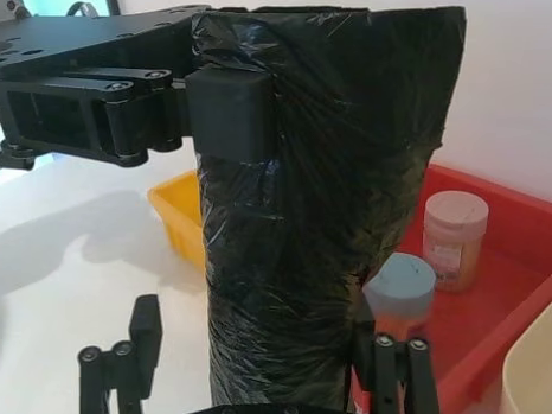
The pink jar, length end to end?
approximately 89 millimetres
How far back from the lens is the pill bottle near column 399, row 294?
approximately 320 millimetres
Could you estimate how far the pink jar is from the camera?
approximately 389 millimetres
